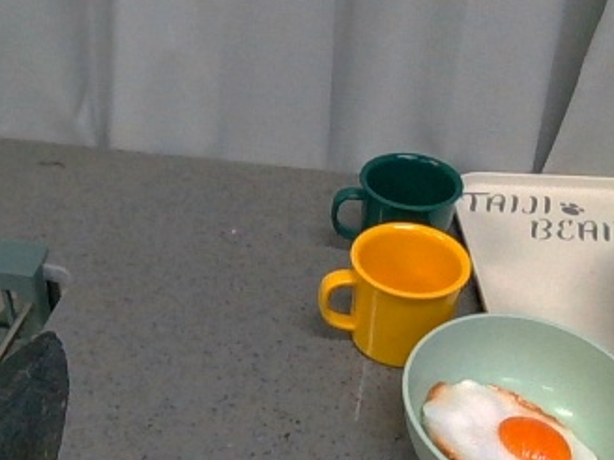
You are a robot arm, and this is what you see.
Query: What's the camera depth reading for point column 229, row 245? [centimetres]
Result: 59.6
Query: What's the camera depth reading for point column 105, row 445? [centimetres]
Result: 42.5
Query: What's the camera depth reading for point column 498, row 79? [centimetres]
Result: 62.8
